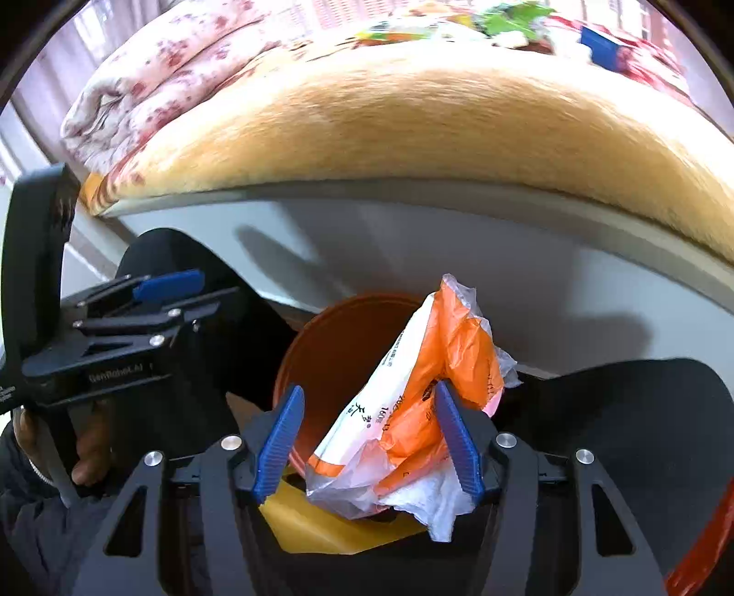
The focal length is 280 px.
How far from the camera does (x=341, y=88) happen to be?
11.5 cm

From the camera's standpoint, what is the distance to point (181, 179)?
0.201 meters

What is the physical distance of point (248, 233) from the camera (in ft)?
1.140

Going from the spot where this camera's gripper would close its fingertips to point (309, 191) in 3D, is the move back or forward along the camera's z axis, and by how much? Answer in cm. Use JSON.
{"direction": "forward", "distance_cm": 6.9}

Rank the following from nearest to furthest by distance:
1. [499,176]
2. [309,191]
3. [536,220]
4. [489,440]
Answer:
[489,440] < [499,176] < [536,220] < [309,191]

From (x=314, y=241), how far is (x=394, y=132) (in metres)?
0.204

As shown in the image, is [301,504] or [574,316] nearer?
[574,316]

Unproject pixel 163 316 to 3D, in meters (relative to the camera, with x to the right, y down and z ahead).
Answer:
(-0.097, -0.001, 0.107)

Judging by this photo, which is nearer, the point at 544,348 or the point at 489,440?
the point at 489,440

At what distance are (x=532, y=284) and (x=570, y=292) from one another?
0.117 ft

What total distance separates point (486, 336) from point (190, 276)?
20.0 cm

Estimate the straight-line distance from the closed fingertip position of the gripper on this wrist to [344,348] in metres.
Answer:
0.259

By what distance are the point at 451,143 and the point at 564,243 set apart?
11.0 cm

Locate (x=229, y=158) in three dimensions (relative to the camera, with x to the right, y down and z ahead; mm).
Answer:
(-104, -117, 165)

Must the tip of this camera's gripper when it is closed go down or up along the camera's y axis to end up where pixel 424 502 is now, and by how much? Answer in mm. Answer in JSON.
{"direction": "down", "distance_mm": 56}

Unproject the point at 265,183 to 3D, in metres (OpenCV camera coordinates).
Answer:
(-0.076, -0.098, 0.179)

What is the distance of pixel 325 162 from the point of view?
0.143 meters

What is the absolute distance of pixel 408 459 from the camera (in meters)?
0.120

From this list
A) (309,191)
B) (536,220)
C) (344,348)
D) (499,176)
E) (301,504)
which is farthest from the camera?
(344,348)

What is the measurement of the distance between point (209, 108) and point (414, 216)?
9.39 inches

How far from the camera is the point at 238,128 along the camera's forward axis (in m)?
0.151

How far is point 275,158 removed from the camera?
0.152m

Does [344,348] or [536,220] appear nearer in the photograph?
[536,220]

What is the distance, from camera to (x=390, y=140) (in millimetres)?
118

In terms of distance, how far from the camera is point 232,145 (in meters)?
0.158

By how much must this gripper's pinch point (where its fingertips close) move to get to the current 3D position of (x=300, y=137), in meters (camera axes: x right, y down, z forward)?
(-0.042, -0.141, 0.007)

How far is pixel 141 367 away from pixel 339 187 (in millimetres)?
162
